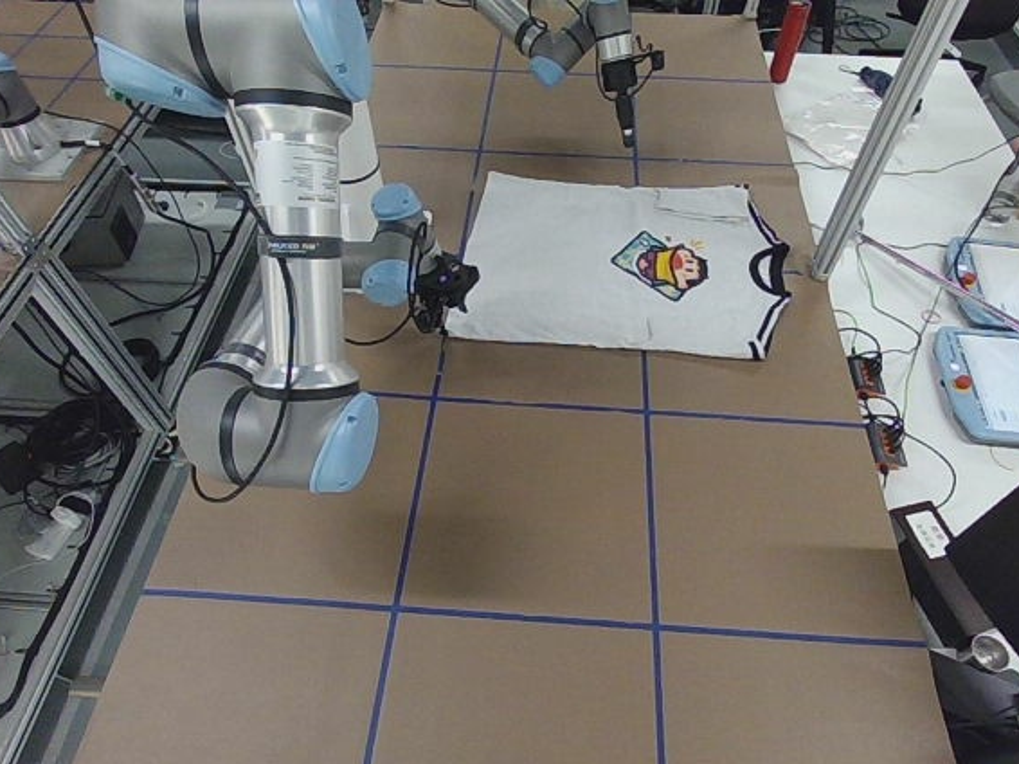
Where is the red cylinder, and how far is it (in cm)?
(794, 27), 197.7 cm
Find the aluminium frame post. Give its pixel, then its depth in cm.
(933, 31), 101.6 cm
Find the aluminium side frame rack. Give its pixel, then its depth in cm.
(80, 339), 172.9 cm
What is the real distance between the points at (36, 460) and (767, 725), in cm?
209.8
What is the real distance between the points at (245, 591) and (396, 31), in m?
1.800
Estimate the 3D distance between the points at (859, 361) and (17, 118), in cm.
204.8
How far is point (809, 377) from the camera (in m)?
1.285
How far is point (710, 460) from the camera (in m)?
1.182
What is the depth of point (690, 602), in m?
1.030
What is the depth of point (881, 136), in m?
1.164
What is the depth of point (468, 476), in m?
1.157
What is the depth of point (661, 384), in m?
1.272
